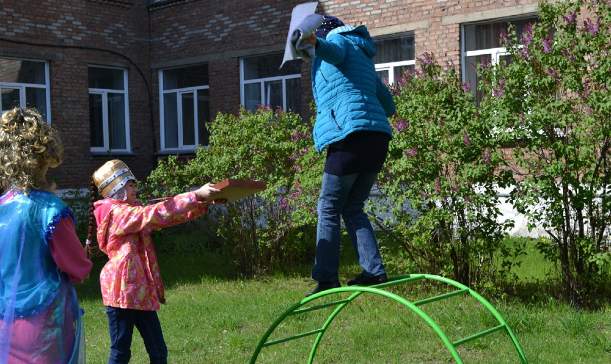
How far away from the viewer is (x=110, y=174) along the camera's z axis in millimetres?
4137

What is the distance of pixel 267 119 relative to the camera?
30.3ft

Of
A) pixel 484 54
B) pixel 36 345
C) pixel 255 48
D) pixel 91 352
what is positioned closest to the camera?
pixel 36 345

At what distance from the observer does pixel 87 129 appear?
1527 centimetres

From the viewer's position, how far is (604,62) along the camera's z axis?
6.22 m

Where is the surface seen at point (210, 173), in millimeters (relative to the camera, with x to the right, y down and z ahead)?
(-1233, -117, 9031)

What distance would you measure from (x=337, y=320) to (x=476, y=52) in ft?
22.6

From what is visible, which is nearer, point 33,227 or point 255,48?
point 33,227

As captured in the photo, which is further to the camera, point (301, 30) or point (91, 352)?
point (91, 352)

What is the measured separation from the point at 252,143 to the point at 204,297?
2166 millimetres

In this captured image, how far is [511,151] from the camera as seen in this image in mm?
6594

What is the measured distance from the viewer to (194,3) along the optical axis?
15.9 metres

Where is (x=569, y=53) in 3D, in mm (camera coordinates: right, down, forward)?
(2464, -1202, 6465)

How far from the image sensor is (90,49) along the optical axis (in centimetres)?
1533

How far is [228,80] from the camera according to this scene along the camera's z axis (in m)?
15.3

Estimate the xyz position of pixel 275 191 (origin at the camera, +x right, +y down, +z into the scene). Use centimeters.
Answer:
(-38, 12, 883)

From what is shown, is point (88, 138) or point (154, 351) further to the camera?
point (88, 138)

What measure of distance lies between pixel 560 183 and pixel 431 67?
1.78 meters

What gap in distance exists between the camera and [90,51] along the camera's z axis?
15352 mm

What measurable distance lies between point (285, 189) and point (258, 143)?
70 cm

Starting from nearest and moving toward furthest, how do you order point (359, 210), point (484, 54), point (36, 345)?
point (36, 345) < point (359, 210) < point (484, 54)

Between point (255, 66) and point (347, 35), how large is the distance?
11.1 meters

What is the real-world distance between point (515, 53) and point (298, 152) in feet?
9.84
